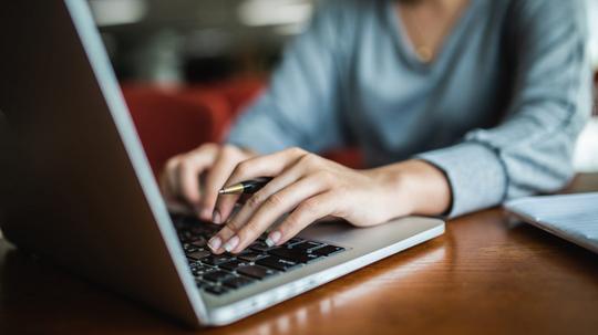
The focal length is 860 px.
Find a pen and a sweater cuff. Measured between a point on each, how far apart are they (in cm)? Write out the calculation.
Pen: pixel (246, 186), depth ≈ 66.0 cm
Sweater cuff: pixel (470, 176), depth ≈ 75.9 cm
Gap across the image ≈ 19.1 cm
Depth gap = 75.9 − 66.0 = 9.9 cm
Distance = √(gap across the image² + depth gap²) = √(19.1² + 9.9²) = 21.5 cm
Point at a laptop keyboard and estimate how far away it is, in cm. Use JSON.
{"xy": [241, 262], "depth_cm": 59.0}
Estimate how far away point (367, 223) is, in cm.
68.3
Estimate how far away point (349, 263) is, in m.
0.591
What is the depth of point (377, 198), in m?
0.688
